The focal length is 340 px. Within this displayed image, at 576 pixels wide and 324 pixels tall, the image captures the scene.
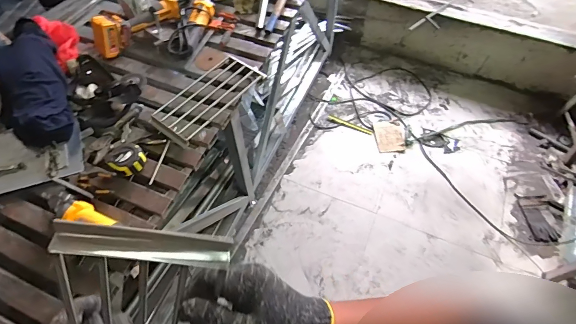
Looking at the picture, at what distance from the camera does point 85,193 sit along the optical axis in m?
0.847

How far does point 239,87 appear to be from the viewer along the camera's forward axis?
3.481 ft

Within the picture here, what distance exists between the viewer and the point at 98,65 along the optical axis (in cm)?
106.4

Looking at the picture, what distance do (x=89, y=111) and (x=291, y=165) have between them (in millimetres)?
1115

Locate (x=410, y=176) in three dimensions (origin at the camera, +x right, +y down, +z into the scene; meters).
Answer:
(0.654, 0.076, 1.838)

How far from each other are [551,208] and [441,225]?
0.480 metres

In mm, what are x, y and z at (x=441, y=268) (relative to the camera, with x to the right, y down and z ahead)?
(686, 478, 1542)

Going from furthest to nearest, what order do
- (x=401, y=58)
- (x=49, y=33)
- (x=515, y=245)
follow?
(x=401, y=58), (x=515, y=245), (x=49, y=33)

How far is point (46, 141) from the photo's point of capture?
0.933 meters

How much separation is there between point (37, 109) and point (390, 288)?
1481mm

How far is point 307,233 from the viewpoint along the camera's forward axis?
168.7 cm

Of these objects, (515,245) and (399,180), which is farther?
(399,180)

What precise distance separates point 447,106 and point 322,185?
0.913 m

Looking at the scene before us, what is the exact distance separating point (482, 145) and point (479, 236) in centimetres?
52.4

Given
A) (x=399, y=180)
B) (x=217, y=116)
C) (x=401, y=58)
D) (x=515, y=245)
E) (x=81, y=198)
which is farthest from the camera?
(x=401, y=58)

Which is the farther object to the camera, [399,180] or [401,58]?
[401,58]

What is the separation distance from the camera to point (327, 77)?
2.240 meters

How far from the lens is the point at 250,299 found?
1.120ft

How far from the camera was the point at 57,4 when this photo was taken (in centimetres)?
126.9

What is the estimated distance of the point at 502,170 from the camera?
173.2 cm

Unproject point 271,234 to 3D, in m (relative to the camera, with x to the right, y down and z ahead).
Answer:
(-0.082, 0.359, 1.700)

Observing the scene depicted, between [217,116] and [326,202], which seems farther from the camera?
[326,202]

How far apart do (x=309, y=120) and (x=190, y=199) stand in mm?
857
